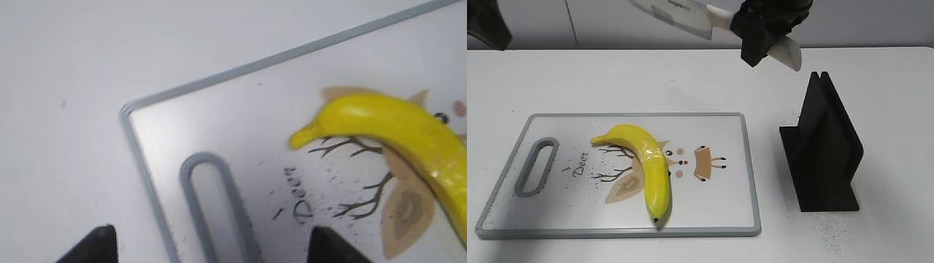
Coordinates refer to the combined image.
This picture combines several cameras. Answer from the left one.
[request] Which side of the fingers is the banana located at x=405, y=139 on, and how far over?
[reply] 5.6 inches to the right
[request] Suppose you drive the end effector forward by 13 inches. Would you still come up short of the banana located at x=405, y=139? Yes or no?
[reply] No
